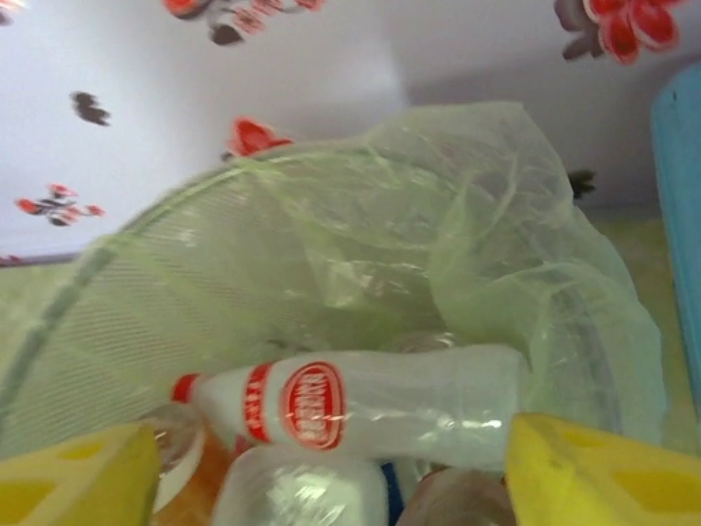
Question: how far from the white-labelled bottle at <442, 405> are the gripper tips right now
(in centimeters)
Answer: 16.4 centimeters

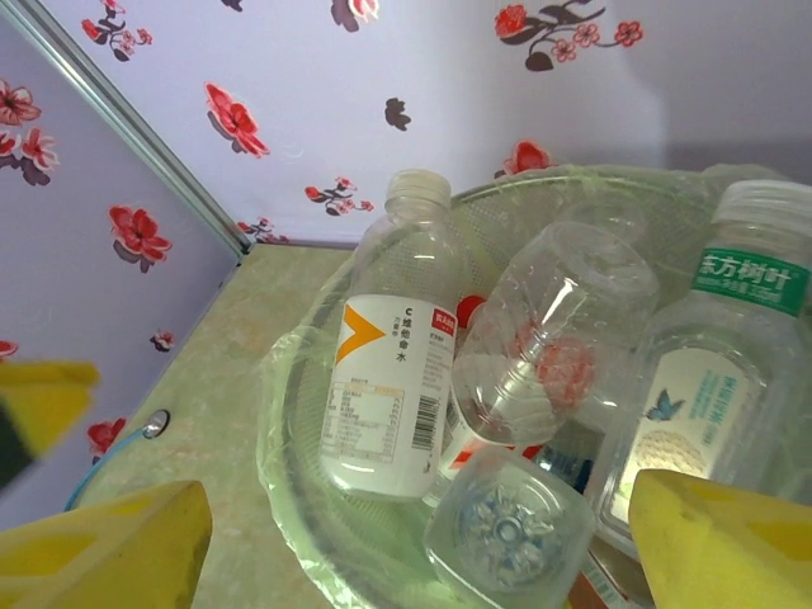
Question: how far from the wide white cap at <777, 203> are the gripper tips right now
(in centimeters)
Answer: 21.7 centimeters

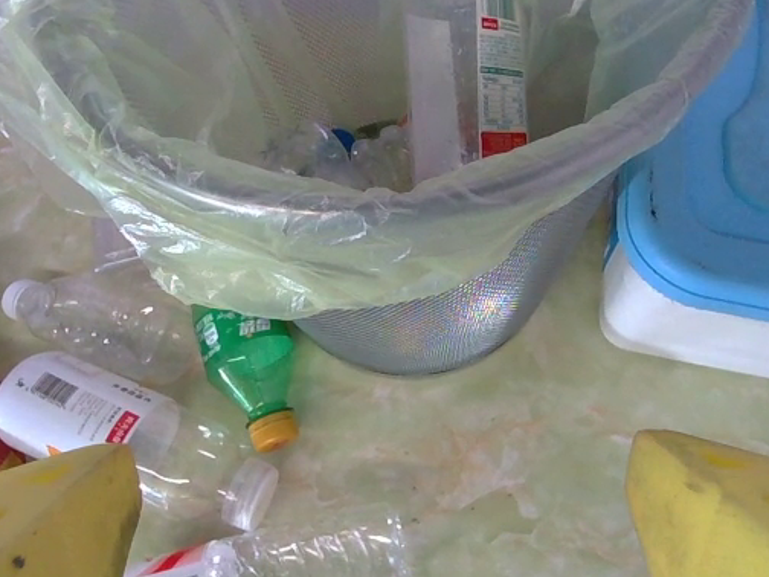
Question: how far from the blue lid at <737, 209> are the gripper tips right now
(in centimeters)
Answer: 23.4 centimeters

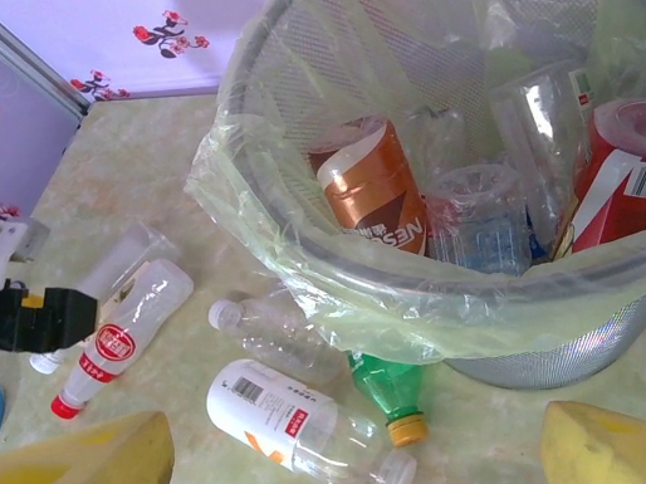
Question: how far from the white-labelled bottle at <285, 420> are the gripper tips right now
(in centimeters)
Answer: 32.6 centimeters

